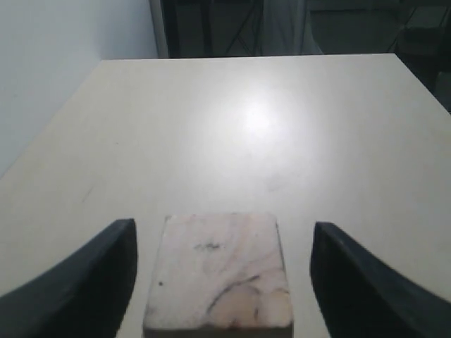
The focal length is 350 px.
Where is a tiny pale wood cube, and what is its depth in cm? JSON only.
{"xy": [220, 282], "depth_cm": 9.8}
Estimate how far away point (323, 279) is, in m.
0.11
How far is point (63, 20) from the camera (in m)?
0.67
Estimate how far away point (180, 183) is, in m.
0.48
